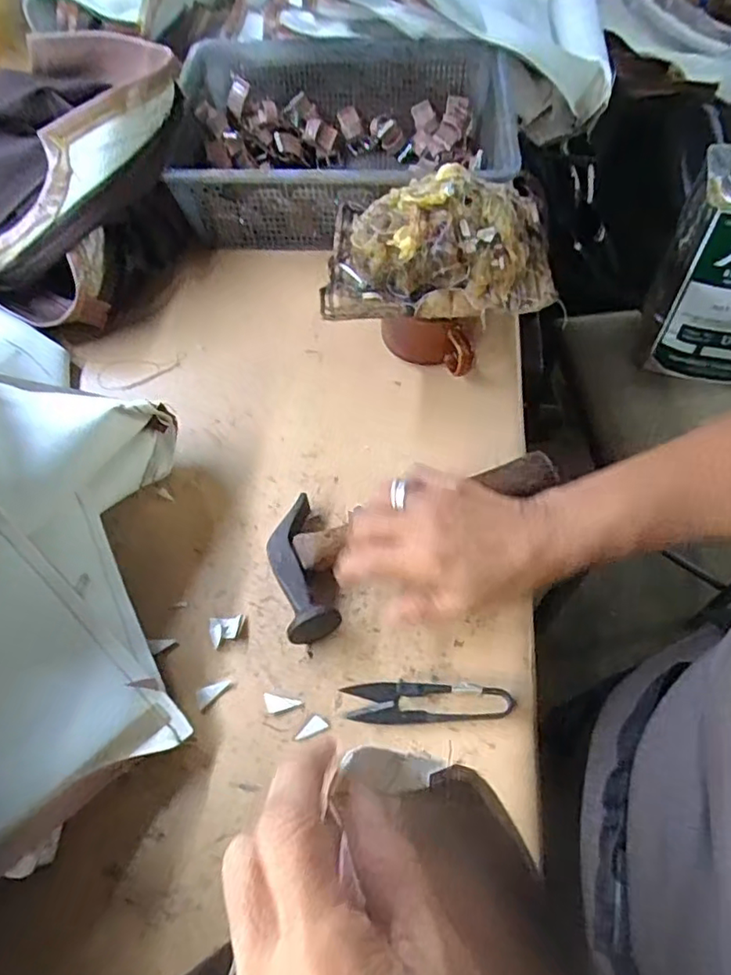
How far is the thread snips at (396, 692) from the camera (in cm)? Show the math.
Edges: (346, 713), (516, 705)
Real size: about 10.1 cm
Apparent size = sqrt((516 - 346)^2 + (713 - 705)^2) = 170 px
Focal length: about 610 px
Distance from the camera = focal length * real size / apparent size = 610 * 10.1 / 170 = 36.2 cm
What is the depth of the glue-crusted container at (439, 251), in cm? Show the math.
Edges: (319, 292), (553, 281)
Real size: about 16.6 cm
Apparent size = sqrt((553 - 319)^2 + (292 - 281)^2) = 234 px
Distance from the camera = focal length * real size / apparent size = 610 * 16.6 / 234 = 43.3 cm
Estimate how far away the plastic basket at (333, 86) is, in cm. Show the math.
Edges: (173, 150), (520, 148)
Real size: about 33.3 cm
Apparent size = sqrt((520 - 173)^2 + (150 - 148)^2) = 347 px
Distance from the camera = focal length * real size / apparent size = 610 * 33.3 / 347 = 58.5 cm
